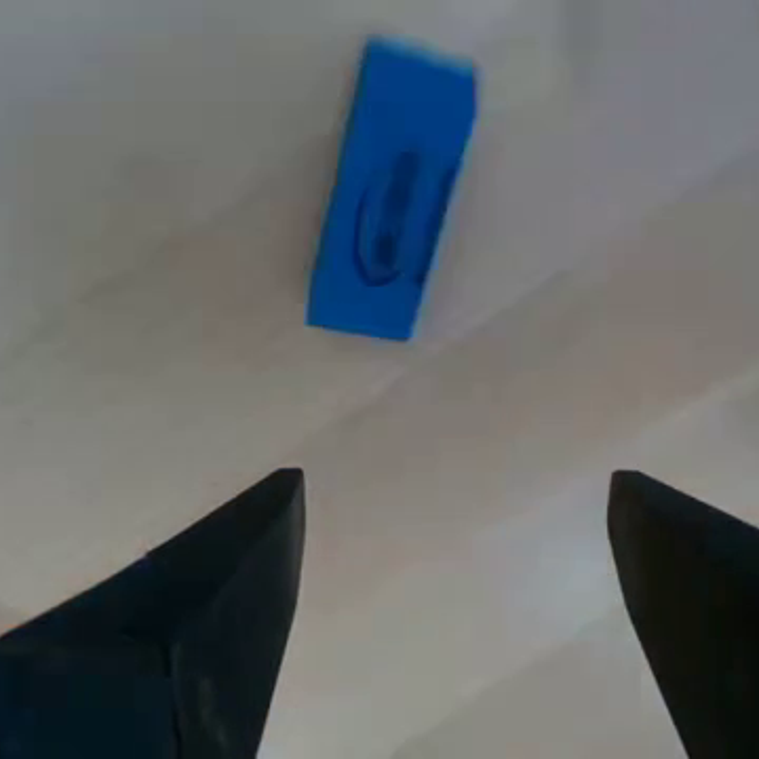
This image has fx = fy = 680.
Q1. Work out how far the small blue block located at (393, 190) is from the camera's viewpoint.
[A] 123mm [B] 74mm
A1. A

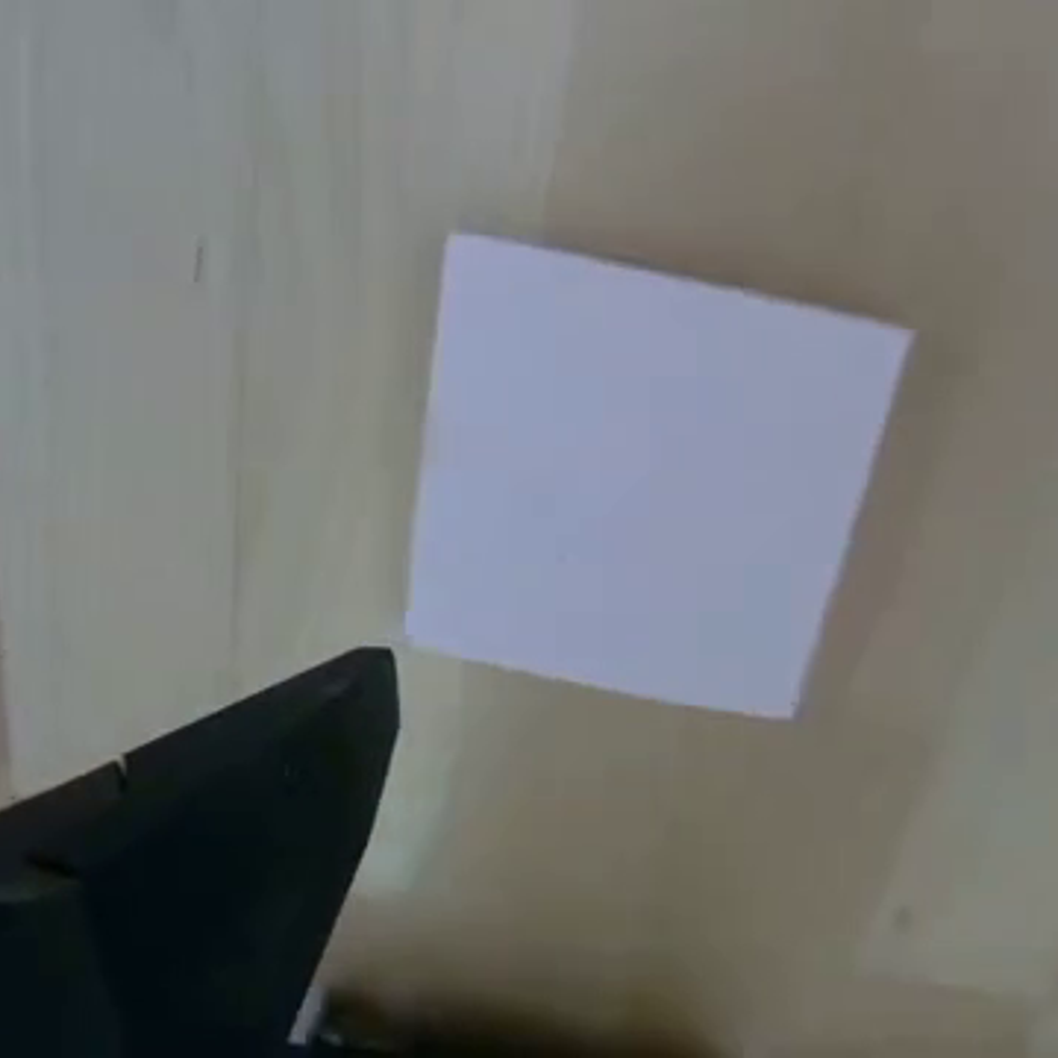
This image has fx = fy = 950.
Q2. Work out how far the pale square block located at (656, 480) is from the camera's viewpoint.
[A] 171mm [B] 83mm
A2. A

